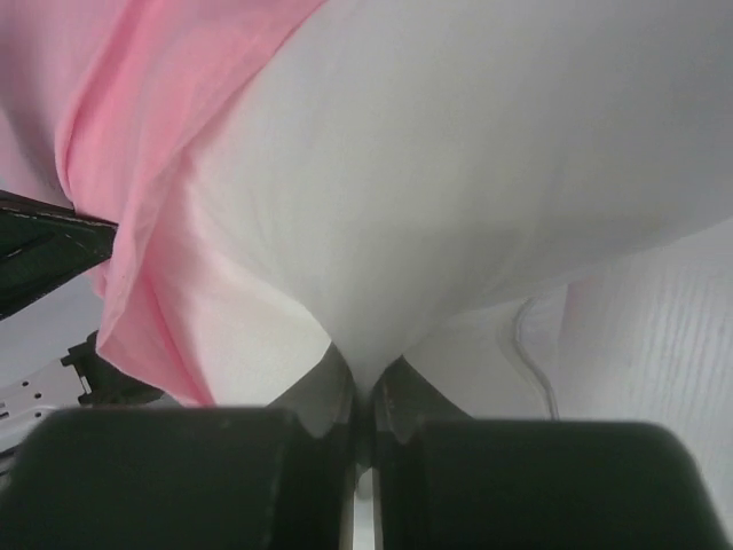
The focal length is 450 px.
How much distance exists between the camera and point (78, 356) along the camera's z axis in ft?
1.524

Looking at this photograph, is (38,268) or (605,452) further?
(38,268)

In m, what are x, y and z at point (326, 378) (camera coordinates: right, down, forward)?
(-0.009, 0.022, 0.097)

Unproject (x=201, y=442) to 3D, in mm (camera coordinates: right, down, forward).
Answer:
(-12, 12, 32)

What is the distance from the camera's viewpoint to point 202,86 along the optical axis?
0.694ft

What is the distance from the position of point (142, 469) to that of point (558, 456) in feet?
0.096

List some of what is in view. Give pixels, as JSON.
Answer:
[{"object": "pillow", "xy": [457, 172]}]

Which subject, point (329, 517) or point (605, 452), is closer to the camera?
point (605, 452)

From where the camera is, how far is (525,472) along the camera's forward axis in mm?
31

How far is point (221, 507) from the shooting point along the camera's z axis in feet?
0.095

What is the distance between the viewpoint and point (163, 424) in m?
0.033

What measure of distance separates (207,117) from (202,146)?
1.4 centimetres

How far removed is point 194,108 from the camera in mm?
213

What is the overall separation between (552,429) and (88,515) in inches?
1.28

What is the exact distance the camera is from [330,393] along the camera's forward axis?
89 millimetres

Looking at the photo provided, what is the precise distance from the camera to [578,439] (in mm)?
32

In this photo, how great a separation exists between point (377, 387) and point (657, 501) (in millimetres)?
68
